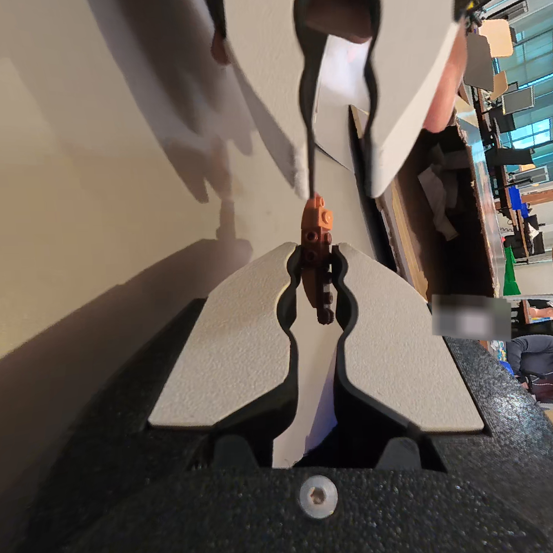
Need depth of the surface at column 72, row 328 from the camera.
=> approx. 11.6 centimeters
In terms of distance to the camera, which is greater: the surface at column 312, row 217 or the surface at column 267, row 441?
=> the surface at column 312, row 217
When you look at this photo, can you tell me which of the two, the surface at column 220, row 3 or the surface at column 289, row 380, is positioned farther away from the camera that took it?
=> the surface at column 220, row 3
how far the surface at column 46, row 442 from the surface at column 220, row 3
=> approx. 13.9 centimeters
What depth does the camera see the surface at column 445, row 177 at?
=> approx. 45.4 centimeters
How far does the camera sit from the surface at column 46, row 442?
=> approx. 10.7 centimeters
